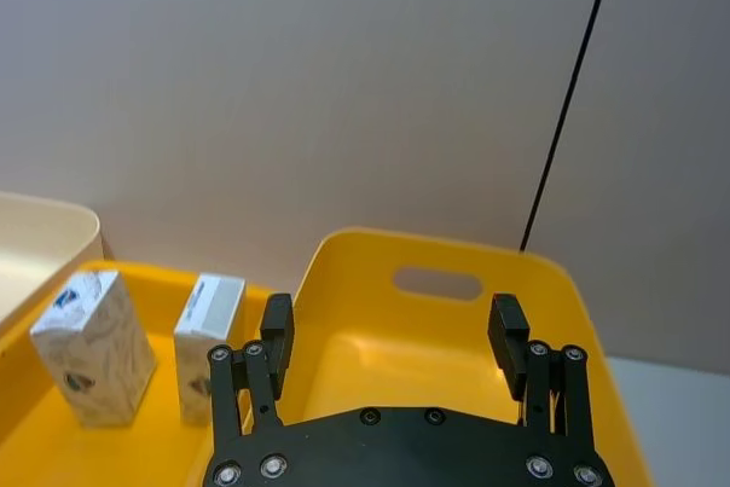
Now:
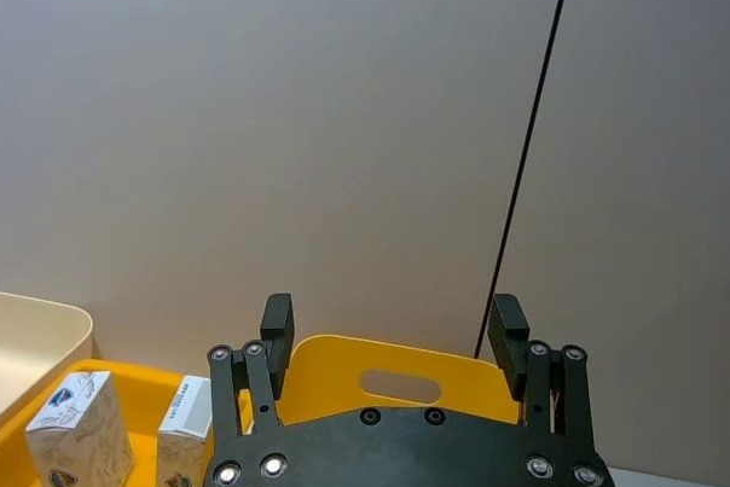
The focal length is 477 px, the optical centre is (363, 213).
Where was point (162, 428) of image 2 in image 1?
[179, 329]
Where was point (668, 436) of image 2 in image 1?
[727, 335]
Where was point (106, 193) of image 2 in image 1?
[95, 74]
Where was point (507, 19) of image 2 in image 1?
out of view
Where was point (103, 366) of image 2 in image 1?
[111, 266]
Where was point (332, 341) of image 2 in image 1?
[361, 236]
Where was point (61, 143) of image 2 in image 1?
[33, 12]
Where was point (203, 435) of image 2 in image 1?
[224, 337]
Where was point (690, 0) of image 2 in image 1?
out of view
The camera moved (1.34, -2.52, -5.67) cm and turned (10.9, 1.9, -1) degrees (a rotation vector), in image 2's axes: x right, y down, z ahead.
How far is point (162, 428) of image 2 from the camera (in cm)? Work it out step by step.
In image 1: (179, 329)
Lens distortion: small
With the camera's turn undone = (179, 329) rotated by (-10.9, -1.9, 1) degrees = (144, 430)
Parallax in x = 144 - 162 = -18 px
Pixels from centre = 144 - 363 = -219 px
Depth = (focal length * move right - pixels from centre * move ahead) / parallax = (477 * 1.34 - (-219) * (-5.67)) / (-18) = (639.18 - 1241.73) / (-18) = -602.55 / (-18) = 33.5 cm
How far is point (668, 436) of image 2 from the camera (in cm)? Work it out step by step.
In image 1: (727, 335)
Lens distortion: small
With the camera's turn undone = (727, 335) rotated by (-10.9, -1.9, 1) degrees = (724, 440)
Parallax in x = 724 - 668 = 56 px
Pixels from centre = 724 - 363 = 361 px
Depth = (focal length * move right - pixels from centre * move ahead) / parallax = (477 * 1.34 - 361 * (-5.67)) / 56 = (639.18 - (-2046.87)) / 56 = 2686.05 / 56 = 48.0 cm
